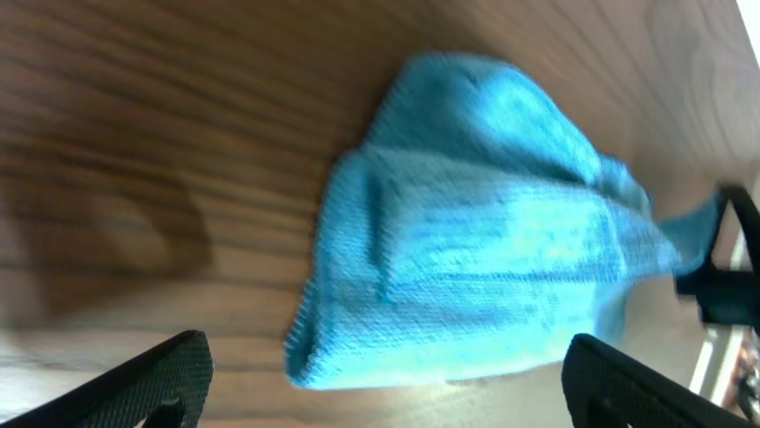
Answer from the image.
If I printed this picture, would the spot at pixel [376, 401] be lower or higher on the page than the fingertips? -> Lower
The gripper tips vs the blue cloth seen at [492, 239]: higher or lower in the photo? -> Lower
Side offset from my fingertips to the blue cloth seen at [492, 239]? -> 1.8 inches to the right
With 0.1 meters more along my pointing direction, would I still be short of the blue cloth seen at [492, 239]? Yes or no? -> No
